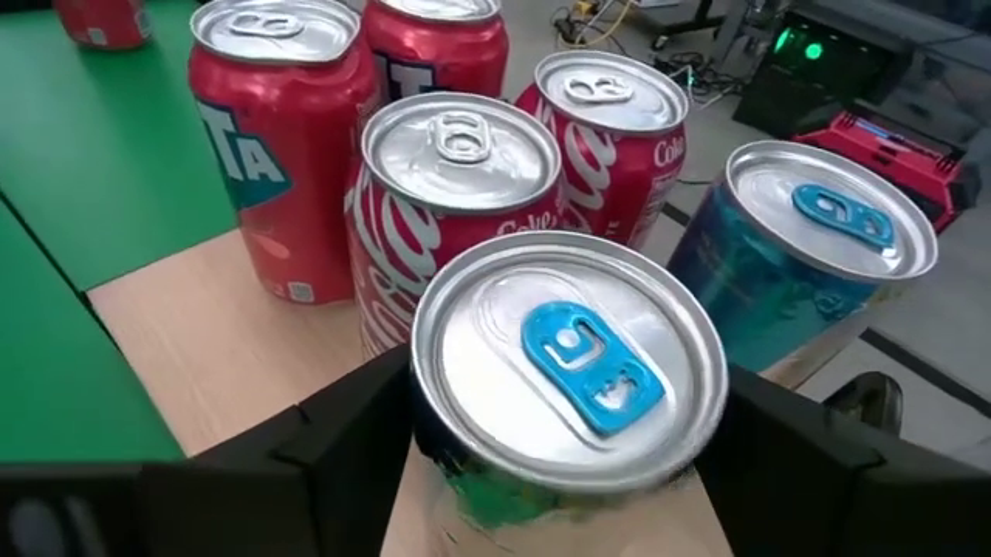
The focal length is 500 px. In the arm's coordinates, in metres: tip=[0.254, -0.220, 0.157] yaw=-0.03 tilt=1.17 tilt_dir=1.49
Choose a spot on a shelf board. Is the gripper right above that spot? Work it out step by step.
Shelf board: at (203, 356)
Spot straight below the gripper: (551, 365)
Gap right in the picture ≈ -0.127 m
Gap up in the picture ≈ 0.064 m
Picture right, in the arm's axes = (cos(yaw), sin(yaw)) = (cos(-0.03), sin(-0.03)) = (1.000, -0.030)
Picture up, in the arm's axes = (-sin(yaw), cos(yaw)) = (0.030, 1.000)
Move = gap right * picture right + gap up * picture up = -0.127 * (1.000, -0.030) + 0.064 * (0.030, 1.000) = (-0.125, 0.068) m
New position = tip + move = (0.254, -0.220) + (-0.125, 0.068) = (0.129, -0.152) m
Length of the move = sqrt((-0.125)^2 + 0.068^2) = 0.142 m
Lined up (within 0.02 m)? 0.142 >= 0.02, so no
